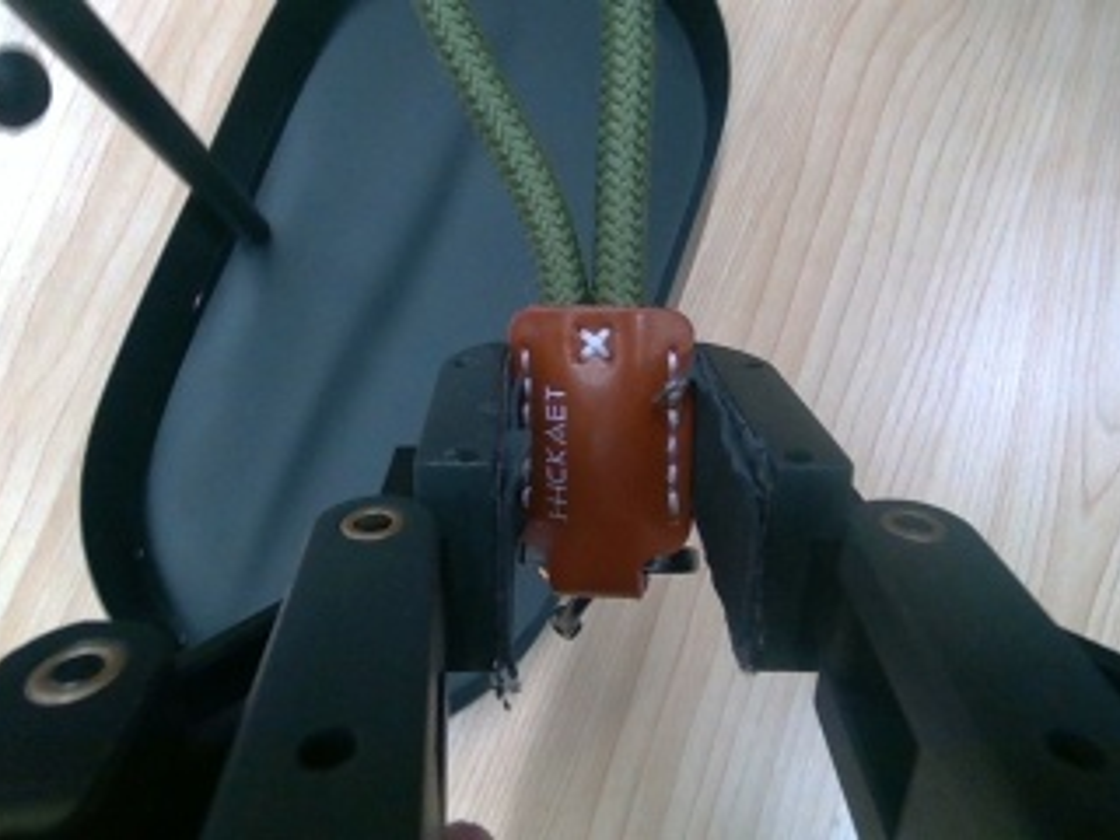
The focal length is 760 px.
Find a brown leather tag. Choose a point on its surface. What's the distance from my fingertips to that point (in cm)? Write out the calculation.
Where the fingertips would meet: pixel (586, 387), depth ≈ 10.8 cm
Brown leather tag: pixel (600, 442), depth ≈ 9.9 cm
Forward = object depth - fingertip depth = 9.9 - 10.8 = -0.9 cm
Right of the fingertips ≈ 0.1 cm
Down from the fingertips ≈ 0.8 cm
Total distance = √(forward² + right² + down²) = √((-0.9)² + 0.1² + 0.8²) = 1.2 cm
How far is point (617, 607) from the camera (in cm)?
25.8
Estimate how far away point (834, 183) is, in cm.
27.8
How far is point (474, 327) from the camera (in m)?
0.269
